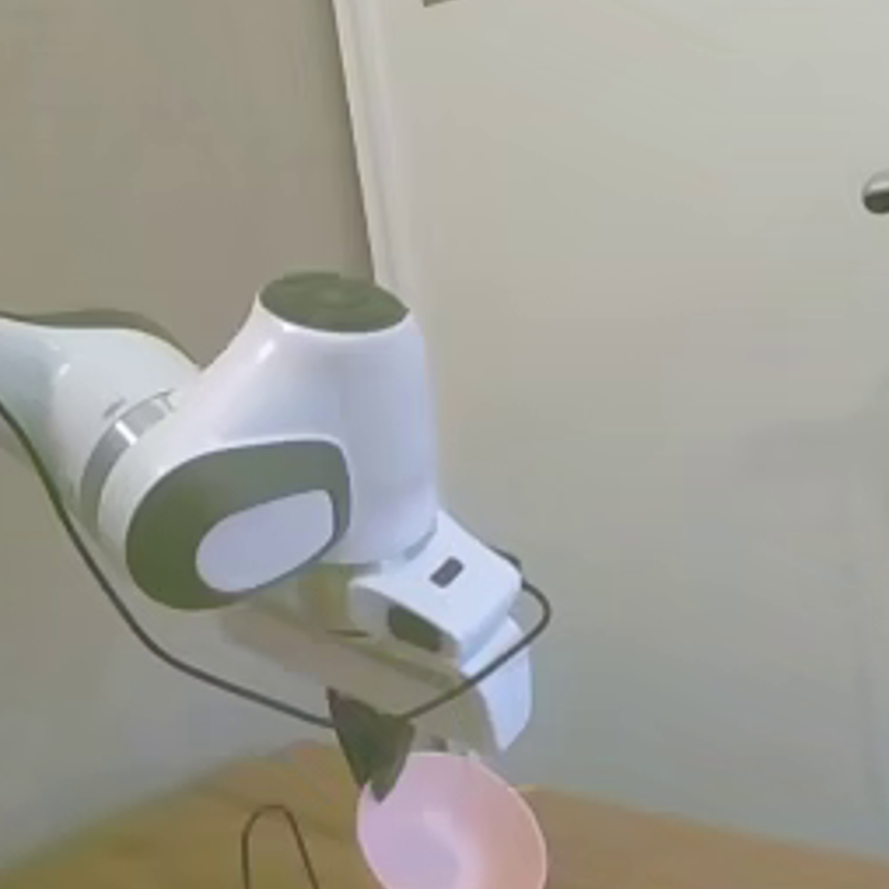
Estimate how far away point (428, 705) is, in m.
0.759
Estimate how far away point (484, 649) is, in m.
0.719
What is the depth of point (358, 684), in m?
0.782
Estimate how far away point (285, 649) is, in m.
0.799
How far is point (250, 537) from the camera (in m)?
0.616
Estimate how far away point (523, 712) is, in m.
0.757
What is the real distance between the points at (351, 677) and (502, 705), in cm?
10.0
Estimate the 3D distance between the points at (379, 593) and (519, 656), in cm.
8.9
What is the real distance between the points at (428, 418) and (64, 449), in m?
0.172
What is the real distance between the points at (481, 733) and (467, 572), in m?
0.092
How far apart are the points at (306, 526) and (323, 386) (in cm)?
6.4
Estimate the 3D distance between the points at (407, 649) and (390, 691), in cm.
5.5
